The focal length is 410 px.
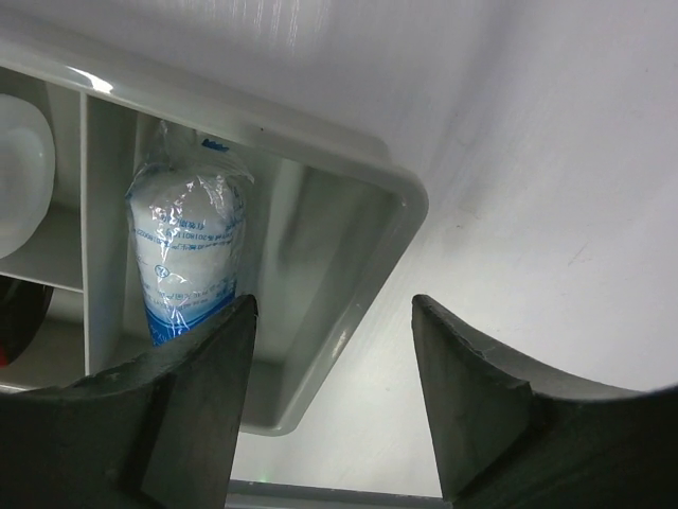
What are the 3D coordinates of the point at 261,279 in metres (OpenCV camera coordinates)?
(-0.033, 0.010, 0.173)

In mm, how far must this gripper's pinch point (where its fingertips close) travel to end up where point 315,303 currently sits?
28

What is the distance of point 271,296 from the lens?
0.591 ft

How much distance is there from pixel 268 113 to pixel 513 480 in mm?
110

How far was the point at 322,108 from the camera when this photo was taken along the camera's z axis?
0.128m

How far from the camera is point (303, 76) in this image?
0.400 feet

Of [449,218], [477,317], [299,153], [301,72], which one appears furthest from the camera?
[477,317]

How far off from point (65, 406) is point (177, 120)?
69 millimetres

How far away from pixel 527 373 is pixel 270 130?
75 millimetres

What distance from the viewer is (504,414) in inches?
2.72

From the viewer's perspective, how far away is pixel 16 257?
0.127 meters

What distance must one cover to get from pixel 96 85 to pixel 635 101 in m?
0.152

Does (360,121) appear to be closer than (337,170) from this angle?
No

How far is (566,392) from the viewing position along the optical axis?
6.4cm

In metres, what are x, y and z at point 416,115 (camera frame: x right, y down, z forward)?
(0.025, -0.044, 0.130)

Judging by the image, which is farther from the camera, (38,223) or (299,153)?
(38,223)

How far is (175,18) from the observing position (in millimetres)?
111

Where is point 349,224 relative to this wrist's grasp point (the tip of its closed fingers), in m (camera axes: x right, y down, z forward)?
(0.006, -0.029, 0.005)

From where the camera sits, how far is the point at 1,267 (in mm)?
122

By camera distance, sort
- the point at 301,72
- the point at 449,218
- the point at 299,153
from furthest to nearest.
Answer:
the point at 449,218 → the point at 301,72 → the point at 299,153

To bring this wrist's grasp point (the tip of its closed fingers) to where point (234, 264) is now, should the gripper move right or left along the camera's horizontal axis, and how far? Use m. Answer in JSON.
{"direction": "left", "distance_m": 0.034}

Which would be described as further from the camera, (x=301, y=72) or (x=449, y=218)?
(x=449, y=218)

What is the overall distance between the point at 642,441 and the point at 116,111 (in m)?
0.126

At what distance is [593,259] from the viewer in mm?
171

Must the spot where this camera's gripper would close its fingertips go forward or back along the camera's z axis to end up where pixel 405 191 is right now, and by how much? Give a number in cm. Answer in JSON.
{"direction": "back", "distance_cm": 4.2}

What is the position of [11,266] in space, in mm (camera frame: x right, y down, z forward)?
(-99, 3, 124)

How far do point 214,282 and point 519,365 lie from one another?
0.306 feet
